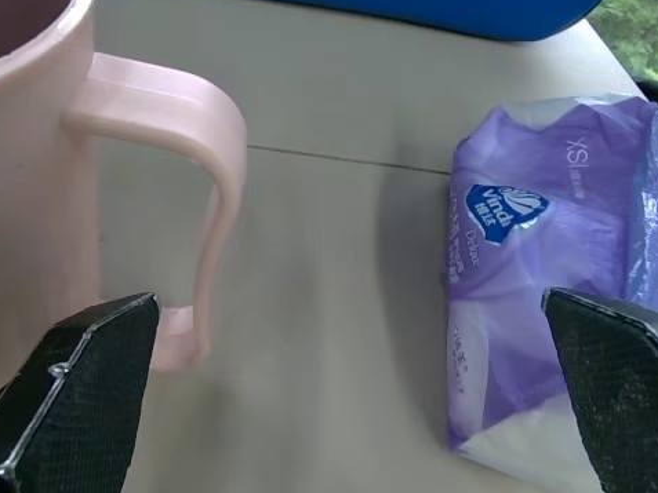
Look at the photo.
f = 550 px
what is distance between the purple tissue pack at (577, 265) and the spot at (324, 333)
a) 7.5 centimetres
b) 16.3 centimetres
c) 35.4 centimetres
a
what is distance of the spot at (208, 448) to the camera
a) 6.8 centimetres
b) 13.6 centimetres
b
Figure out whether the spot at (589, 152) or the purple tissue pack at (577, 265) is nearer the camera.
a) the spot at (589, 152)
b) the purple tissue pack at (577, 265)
b
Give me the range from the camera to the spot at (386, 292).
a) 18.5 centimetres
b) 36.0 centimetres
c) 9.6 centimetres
a
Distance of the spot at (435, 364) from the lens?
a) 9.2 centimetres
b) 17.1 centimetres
b
